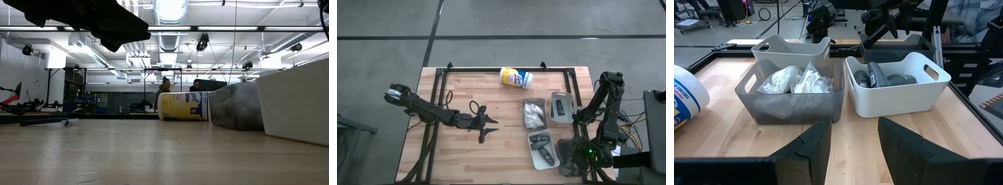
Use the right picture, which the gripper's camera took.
the white bin @ [899, 100] offset left or right: right: 10.5 cm
the white packets @ [795, 81] offset from gripper (L/R): left: 10.4 cm
range to the grey bin @ [751, 100] from gripper tips: 25.0 cm
